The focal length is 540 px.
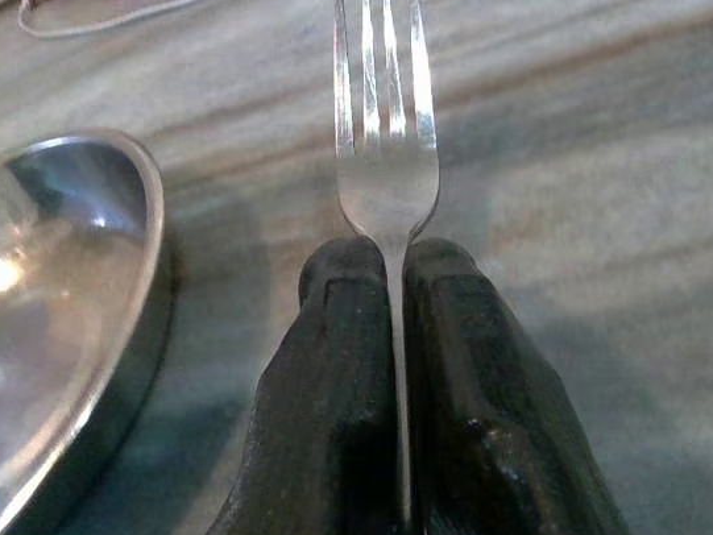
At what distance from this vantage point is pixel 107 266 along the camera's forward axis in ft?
0.53

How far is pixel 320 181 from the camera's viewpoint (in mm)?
157

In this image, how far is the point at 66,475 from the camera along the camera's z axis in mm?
108

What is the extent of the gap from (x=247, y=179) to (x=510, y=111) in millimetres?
84

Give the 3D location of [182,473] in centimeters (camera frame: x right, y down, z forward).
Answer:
(-3.8, 4.5, 11.7)

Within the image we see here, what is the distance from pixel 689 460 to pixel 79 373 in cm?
14.1

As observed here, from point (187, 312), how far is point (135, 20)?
257 mm

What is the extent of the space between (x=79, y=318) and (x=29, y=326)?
0.02m

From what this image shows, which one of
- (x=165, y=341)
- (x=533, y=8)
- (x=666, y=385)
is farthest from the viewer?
(x=533, y=8)

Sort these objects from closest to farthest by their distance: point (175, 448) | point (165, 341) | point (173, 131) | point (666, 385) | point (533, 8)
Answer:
point (666, 385), point (175, 448), point (165, 341), point (533, 8), point (173, 131)

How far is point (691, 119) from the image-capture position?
0.12 meters

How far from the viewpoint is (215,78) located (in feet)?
0.75

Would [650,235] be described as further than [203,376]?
No

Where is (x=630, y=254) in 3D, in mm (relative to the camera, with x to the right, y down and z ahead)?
(55, -3, 108)

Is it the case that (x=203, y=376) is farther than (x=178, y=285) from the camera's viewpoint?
No

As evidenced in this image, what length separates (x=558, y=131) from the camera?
0.444 feet

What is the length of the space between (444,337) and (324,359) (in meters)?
0.02

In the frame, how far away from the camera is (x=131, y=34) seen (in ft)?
1.00

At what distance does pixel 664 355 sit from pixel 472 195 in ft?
0.18

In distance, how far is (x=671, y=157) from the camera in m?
0.12

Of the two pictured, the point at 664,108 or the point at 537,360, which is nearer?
the point at 537,360

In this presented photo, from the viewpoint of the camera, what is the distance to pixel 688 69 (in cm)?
13.1

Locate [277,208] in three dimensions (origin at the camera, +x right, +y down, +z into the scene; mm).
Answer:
(-23, -18, 157)
